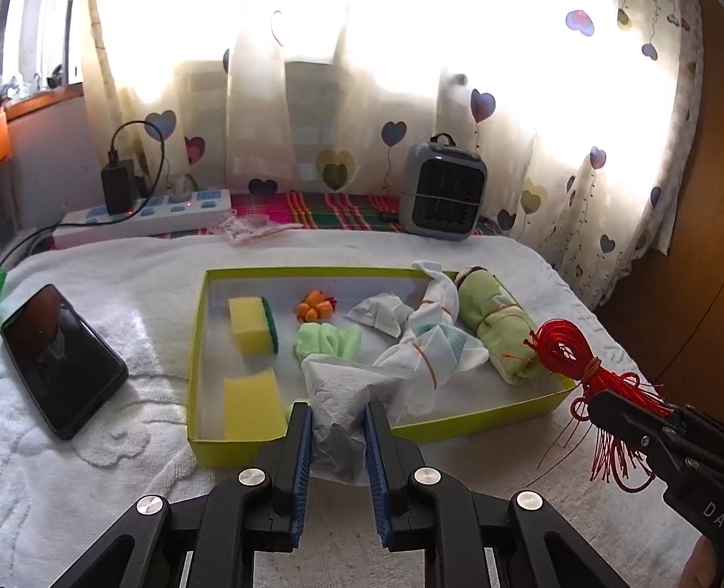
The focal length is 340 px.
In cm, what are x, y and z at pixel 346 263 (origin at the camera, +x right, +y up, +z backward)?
(-1.6, 3.3, -35.6)

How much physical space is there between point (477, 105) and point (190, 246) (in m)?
0.52

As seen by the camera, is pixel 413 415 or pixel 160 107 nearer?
pixel 413 415

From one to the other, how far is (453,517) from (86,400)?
0.22 meters

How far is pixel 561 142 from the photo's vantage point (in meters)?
0.57

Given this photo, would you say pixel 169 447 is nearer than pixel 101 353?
Yes

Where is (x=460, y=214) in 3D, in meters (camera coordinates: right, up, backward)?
(0.138, 0.112, -0.447)

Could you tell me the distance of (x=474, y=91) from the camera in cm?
49.1

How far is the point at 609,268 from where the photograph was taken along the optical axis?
2.410ft

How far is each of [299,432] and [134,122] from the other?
1.423 ft

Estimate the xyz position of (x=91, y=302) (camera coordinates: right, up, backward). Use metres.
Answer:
(-0.246, -0.002, -0.234)

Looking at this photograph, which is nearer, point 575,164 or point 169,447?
point 169,447

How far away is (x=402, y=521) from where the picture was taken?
0.06 m

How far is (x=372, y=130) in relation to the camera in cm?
47.5

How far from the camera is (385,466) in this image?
0.261 ft

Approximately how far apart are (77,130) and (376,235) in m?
0.48

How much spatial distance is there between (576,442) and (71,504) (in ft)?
1.21

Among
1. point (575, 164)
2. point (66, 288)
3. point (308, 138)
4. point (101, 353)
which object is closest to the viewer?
point (101, 353)

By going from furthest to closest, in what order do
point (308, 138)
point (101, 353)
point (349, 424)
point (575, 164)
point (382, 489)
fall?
point (575, 164) > point (308, 138) > point (101, 353) > point (349, 424) > point (382, 489)

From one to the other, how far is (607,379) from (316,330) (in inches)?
7.51

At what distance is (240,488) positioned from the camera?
0.07 metres

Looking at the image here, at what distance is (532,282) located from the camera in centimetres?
40.0

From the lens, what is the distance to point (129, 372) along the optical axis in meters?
0.19
